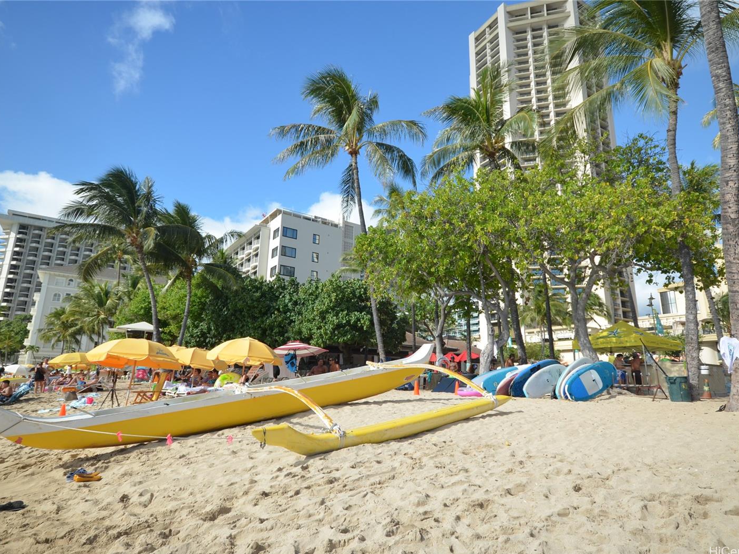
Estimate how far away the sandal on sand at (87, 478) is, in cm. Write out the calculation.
Endpoints: (73, 479), (102, 477)
Physical size: about 41.8 cm
Size in pixels = sqrt((102 - 73)^2 + (479 - 477)^2) = 29 px
Focal length: about 430 px
Distance = focal length * physical size / size in pixels = 430 * 41.8 / 29 = 619.8 cm
